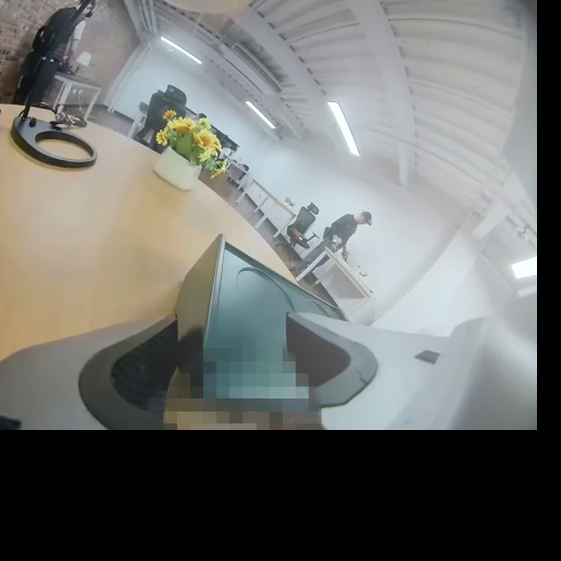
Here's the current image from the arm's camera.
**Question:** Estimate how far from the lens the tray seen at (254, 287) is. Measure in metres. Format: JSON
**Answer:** {"value_m": 0.12}

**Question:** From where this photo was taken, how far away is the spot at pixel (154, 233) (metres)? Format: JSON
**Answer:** {"value_m": 0.20}

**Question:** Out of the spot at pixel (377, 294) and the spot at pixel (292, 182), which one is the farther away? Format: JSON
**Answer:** {"value": "spot at pixel (292, 182)"}

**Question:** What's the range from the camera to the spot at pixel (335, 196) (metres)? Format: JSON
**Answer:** {"value_m": 3.67}

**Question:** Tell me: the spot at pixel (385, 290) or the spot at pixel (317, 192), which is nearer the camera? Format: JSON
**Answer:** {"value": "spot at pixel (385, 290)"}

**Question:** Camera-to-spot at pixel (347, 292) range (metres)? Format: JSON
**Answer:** {"value_m": 2.85}

